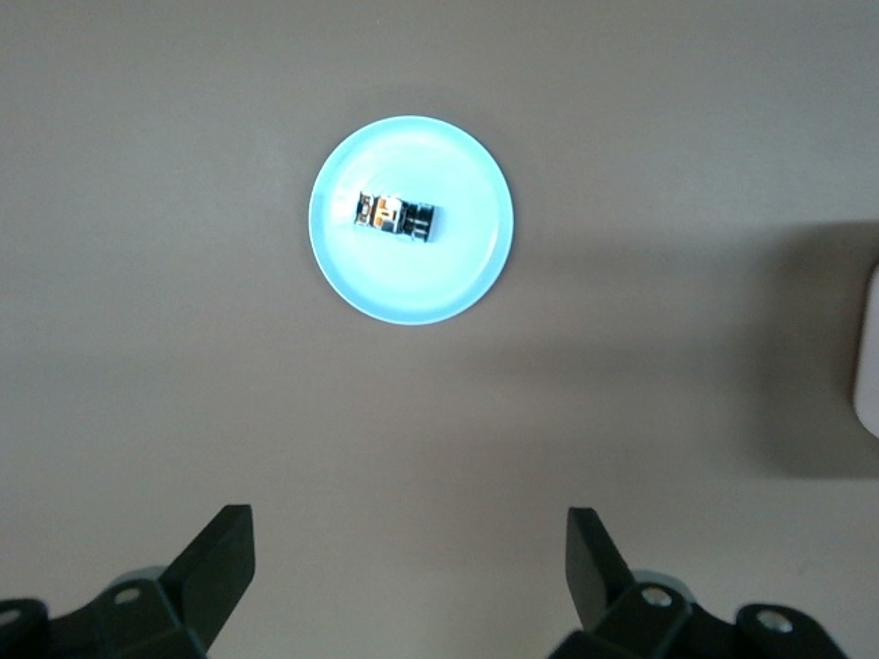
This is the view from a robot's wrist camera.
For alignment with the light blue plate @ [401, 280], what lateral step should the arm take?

I'd say 30 millimetres left.

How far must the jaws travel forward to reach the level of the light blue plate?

348 millimetres in the pointing direction.

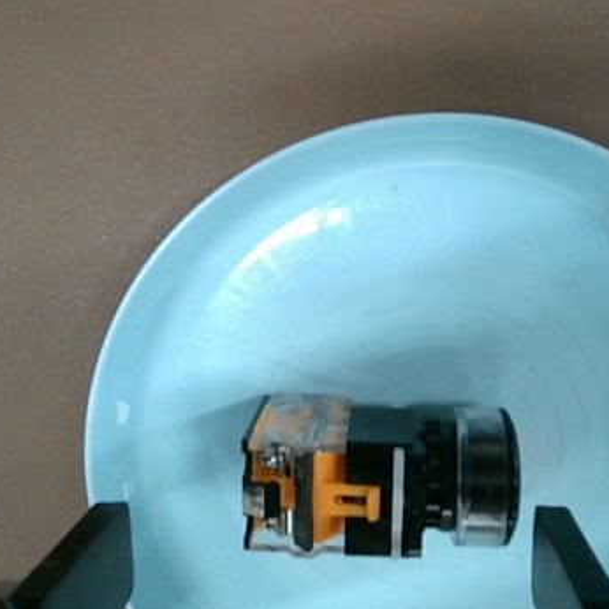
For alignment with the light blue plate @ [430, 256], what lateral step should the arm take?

I'd say 25 millimetres right.

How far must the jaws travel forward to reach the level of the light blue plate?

19 millimetres in the pointing direction.

